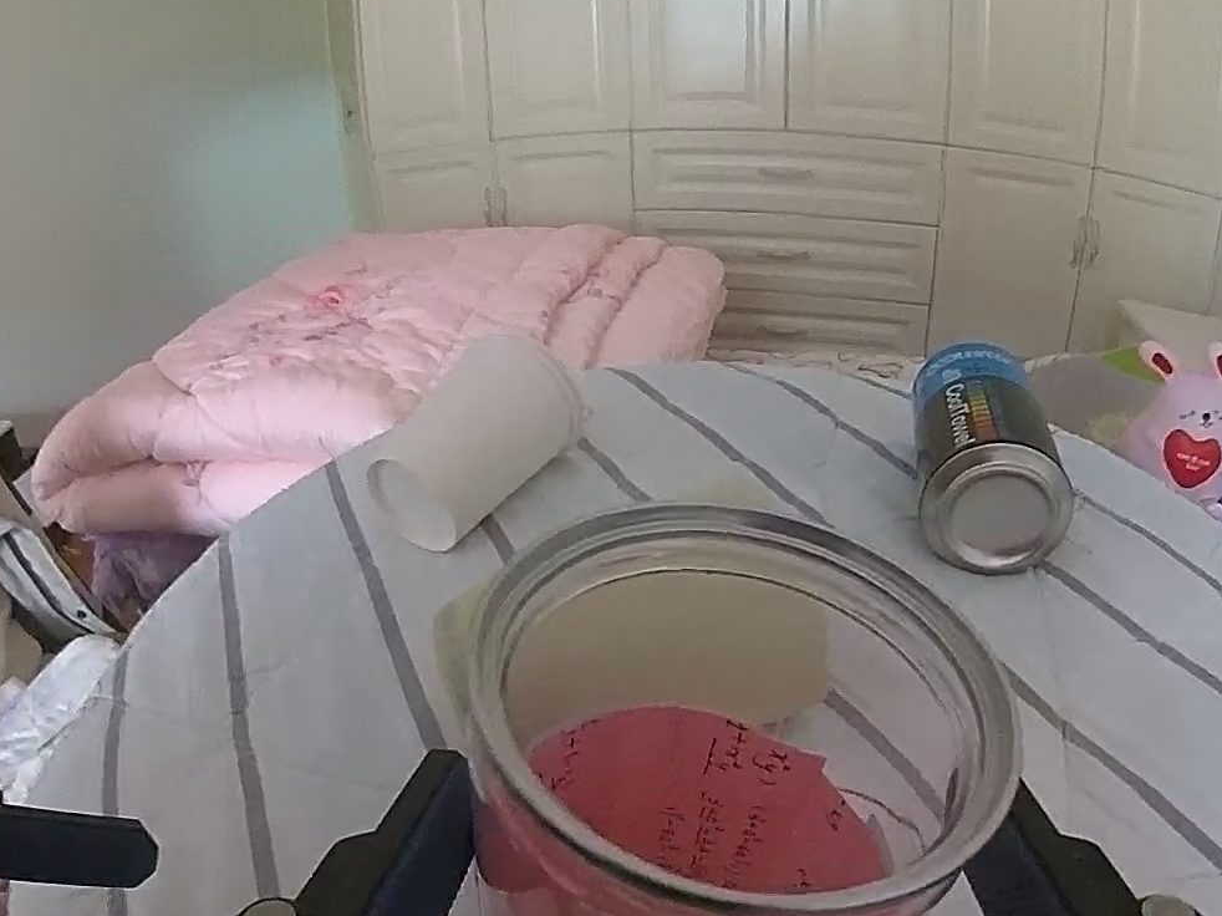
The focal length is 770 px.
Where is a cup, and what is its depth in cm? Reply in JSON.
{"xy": [502, 411], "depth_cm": 32.4}
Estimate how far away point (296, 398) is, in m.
0.84
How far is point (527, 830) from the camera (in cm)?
9.0
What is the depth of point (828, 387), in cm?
44.5
